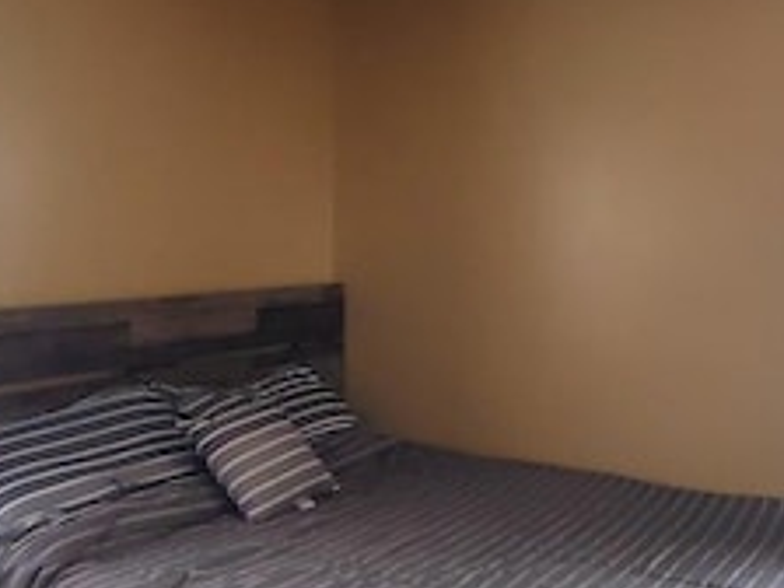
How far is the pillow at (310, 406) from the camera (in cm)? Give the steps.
Opposite edges: (275, 369), (344, 434)
Real span ~ 32.3 cm
Apparent span = sqrt((344 - 275)**2 + (434 - 369)**2) = 95 px
Focal length ~ 920 px
Depth = focal length * real span / apparent span = 920 * 32.3 / 95 = 312.8 cm
